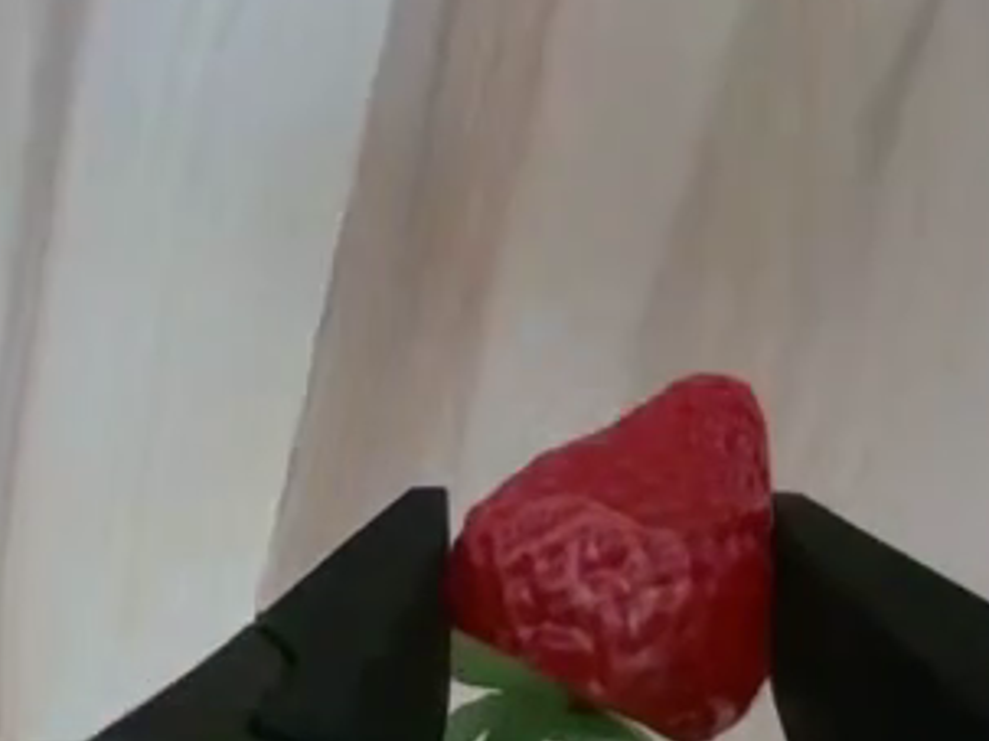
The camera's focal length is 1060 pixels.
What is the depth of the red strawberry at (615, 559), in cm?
9.4
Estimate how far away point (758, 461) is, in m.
0.101
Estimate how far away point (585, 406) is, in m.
0.165
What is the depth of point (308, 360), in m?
0.163
